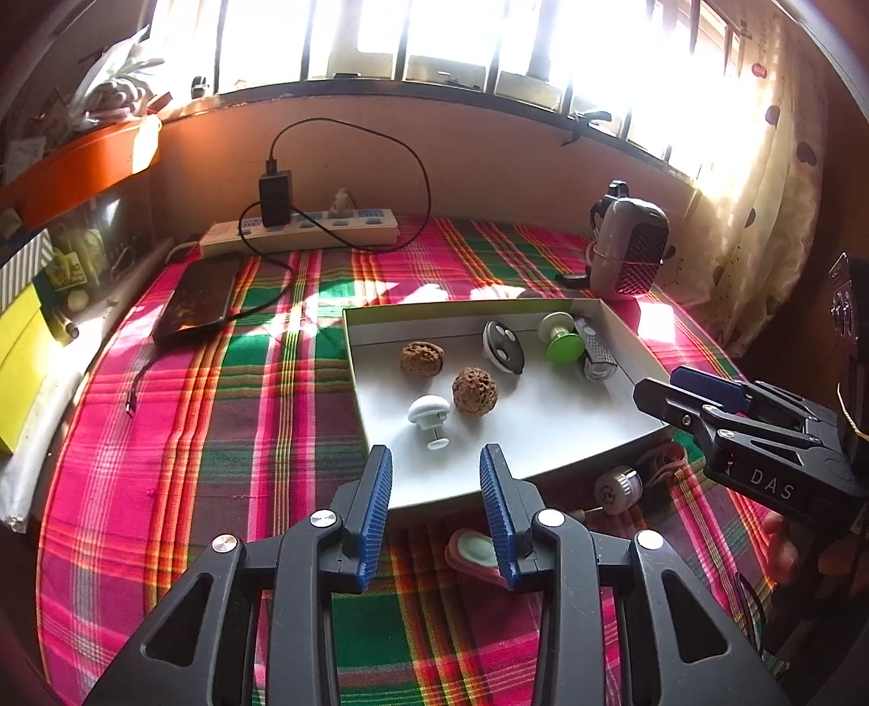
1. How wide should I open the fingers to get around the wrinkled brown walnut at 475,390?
Approximately 3.0 cm
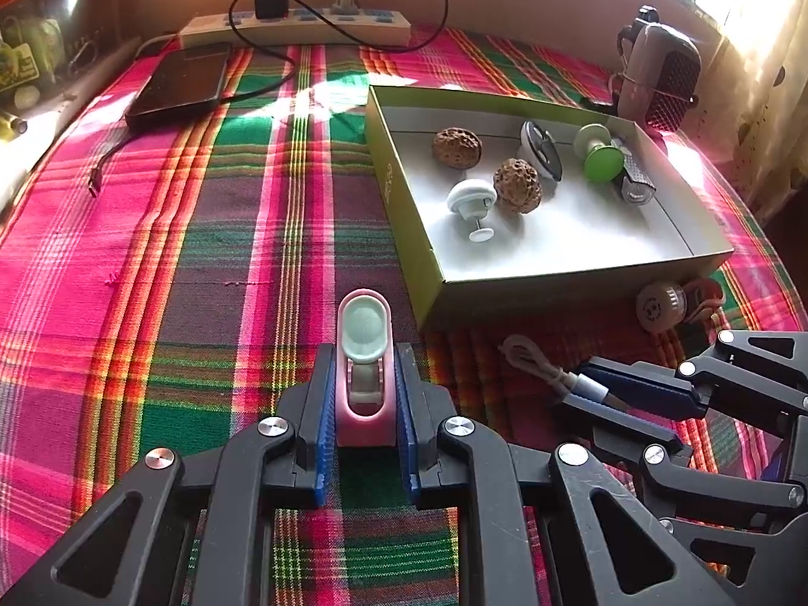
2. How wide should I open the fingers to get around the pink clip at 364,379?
Approximately 1.7 cm
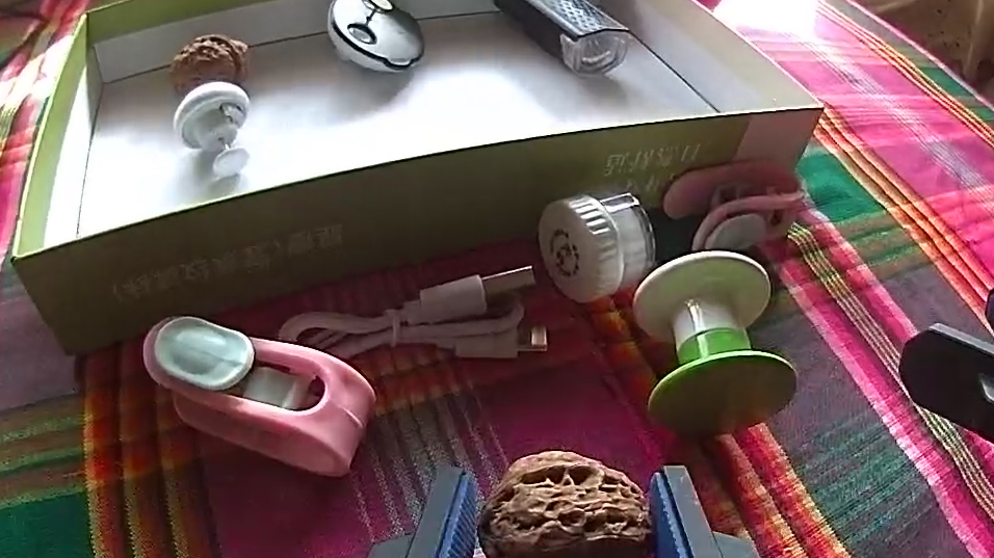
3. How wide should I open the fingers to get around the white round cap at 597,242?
Approximately 2.9 cm
